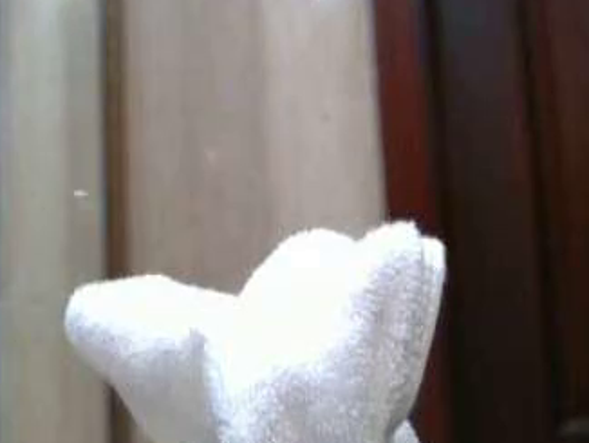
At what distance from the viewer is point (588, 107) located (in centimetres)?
84.8

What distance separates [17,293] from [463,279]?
772mm

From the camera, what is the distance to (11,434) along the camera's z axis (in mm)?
1010

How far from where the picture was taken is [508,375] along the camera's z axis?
85.0 centimetres

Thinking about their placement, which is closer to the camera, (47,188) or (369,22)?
(369,22)

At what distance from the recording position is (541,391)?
834mm

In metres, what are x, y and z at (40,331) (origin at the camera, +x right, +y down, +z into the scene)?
(-0.452, 0.146, 1.016)

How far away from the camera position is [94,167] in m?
1.017

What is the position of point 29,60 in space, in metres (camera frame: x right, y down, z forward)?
(-0.499, -0.227, 1.084)

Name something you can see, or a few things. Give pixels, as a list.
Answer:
- towel [288,357]

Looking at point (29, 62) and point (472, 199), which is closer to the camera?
point (472, 199)

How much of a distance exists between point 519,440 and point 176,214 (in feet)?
1.912

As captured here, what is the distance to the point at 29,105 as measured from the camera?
1.073m

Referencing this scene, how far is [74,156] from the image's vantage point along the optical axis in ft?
3.403

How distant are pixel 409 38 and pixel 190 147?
37.4cm

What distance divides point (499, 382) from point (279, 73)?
0.480 meters

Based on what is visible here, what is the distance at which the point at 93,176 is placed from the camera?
1014 mm
